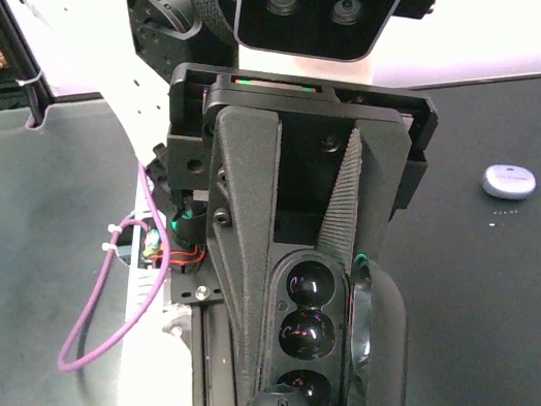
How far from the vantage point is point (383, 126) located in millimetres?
151

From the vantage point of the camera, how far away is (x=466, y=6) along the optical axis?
0.685 metres

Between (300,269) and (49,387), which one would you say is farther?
(49,387)

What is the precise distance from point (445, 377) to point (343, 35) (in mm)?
393

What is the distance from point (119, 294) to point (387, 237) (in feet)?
1.038

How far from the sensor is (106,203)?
58.2 cm

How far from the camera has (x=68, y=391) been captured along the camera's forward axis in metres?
0.427

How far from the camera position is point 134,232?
1.784 ft

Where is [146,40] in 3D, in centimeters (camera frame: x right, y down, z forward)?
(-7.8, -10.2, 28.3)

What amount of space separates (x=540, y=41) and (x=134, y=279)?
74.8 cm

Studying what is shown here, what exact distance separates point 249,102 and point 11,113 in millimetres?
700

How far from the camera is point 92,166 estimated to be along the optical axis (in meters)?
0.625

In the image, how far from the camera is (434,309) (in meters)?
0.472

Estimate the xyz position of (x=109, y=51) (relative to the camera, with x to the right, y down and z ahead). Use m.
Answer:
(-0.142, -0.135, 0.399)

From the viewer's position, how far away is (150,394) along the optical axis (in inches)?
16.63

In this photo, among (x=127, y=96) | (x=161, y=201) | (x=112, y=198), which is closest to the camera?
(x=127, y=96)

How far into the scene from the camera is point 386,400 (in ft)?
0.371

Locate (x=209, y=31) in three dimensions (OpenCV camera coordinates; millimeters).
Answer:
(-35, -97, 255)

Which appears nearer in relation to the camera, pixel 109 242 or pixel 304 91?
pixel 304 91

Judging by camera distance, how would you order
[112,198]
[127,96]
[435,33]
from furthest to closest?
[435,33], [112,198], [127,96]

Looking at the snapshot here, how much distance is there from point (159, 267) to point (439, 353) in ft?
1.030

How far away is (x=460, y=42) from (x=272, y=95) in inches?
27.31

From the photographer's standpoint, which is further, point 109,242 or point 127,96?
point 109,242
